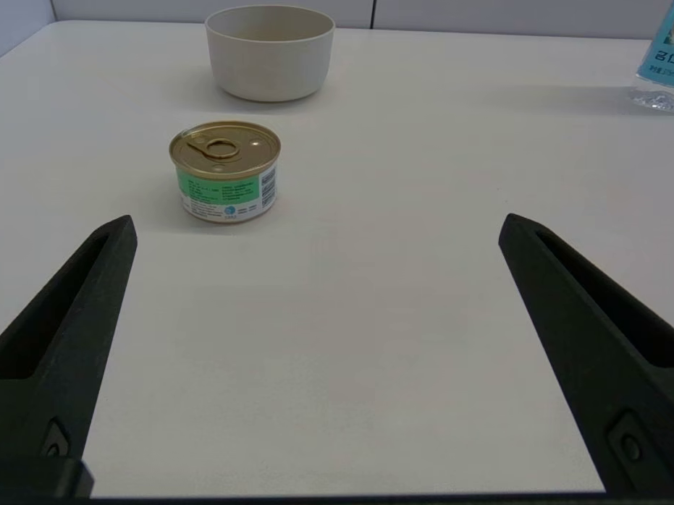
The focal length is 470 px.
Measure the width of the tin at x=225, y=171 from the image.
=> 6.0 cm
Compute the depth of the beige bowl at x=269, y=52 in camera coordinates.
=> 37.2 cm
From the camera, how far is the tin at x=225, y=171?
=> 27.2 cm
